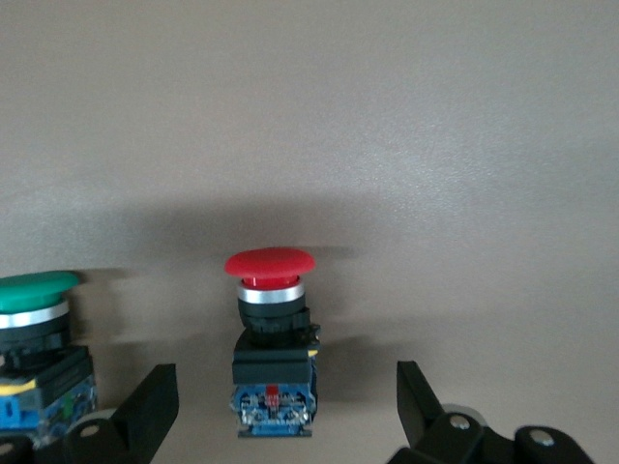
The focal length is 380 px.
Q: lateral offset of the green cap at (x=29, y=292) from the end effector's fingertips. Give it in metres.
Left: 0.109 metres.
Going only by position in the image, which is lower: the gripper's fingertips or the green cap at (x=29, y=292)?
The gripper's fingertips.
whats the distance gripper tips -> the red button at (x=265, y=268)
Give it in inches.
About 1.9 inches.
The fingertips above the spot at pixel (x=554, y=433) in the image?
Yes.
